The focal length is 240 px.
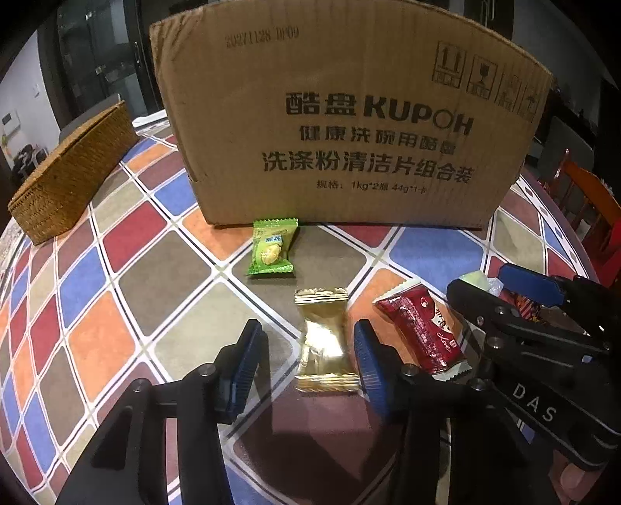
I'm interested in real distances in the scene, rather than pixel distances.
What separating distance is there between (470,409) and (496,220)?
20.2cm

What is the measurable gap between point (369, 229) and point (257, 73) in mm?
127

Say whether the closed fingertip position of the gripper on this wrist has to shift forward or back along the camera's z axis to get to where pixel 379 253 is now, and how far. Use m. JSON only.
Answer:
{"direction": "forward", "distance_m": 0.026}

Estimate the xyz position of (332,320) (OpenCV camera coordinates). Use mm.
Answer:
(13, 29, 123)

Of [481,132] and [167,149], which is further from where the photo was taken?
[167,149]

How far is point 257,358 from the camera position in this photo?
109 mm

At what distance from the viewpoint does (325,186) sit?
0.139m

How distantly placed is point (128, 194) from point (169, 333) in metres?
0.203

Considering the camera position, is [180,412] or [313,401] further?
[313,401]

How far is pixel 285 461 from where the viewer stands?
0.285 feet

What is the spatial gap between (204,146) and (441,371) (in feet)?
0.564

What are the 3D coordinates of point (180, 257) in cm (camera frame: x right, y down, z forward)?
(-9.4, -0.5, 15.9)

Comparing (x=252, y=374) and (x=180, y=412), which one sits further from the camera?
(x=252, y=374)

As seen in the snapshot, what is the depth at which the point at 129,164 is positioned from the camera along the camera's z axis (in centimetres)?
26.8

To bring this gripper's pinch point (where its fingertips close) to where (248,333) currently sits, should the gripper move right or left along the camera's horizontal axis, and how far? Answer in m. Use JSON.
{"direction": "left", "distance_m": 0.027}

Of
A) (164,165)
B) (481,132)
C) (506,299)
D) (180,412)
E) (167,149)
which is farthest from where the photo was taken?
(167,149)

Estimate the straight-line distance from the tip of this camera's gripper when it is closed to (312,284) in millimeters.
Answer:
26

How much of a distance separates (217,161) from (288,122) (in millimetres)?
47

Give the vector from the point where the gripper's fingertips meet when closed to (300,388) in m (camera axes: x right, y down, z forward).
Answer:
(-0.003, 0.026, -0.024)

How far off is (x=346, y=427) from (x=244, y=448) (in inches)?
2.06

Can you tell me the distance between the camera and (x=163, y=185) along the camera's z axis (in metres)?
0.218

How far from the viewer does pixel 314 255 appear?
15.7cm

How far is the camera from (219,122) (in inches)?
3.98

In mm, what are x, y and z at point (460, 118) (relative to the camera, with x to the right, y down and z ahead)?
(82, -78, 91)

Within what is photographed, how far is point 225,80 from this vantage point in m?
0.082

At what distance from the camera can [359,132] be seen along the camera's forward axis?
108 mm

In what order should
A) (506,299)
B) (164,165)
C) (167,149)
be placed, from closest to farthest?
(506,299) → (164,165) → (167,149)
